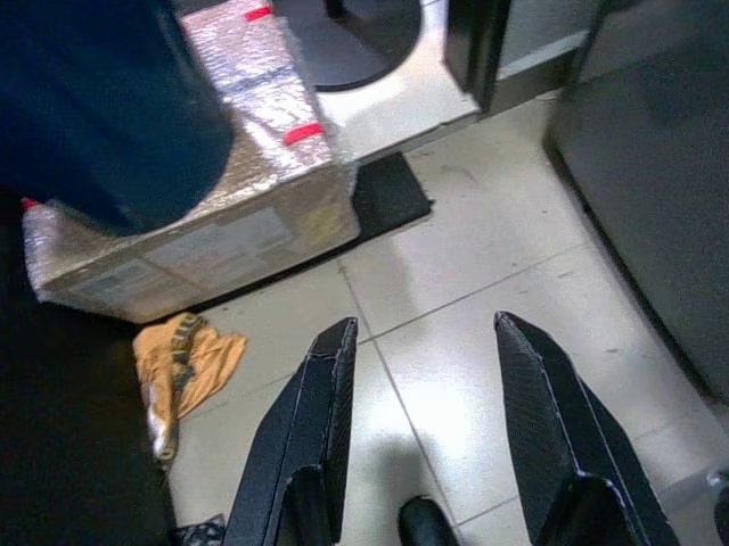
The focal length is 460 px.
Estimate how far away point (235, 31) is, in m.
0.613
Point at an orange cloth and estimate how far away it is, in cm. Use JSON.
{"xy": [186, 361], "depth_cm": 71.7}
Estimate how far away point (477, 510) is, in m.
0.631
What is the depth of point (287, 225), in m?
0.607
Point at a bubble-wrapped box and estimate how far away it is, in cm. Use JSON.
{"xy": [277, 211], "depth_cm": 56.9}
